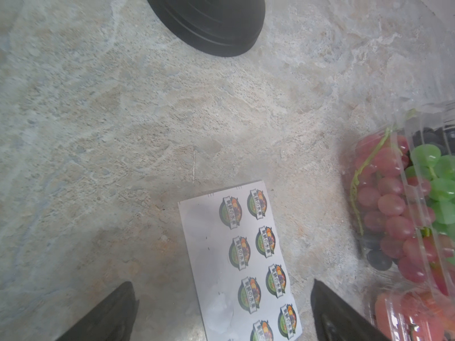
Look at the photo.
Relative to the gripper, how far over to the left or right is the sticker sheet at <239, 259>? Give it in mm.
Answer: right: 11 millimetres
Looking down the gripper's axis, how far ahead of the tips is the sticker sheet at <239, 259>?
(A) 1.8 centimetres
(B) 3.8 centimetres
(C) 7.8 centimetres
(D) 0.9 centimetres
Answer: B
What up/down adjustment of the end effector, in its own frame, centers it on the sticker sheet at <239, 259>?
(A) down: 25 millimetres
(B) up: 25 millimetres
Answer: A
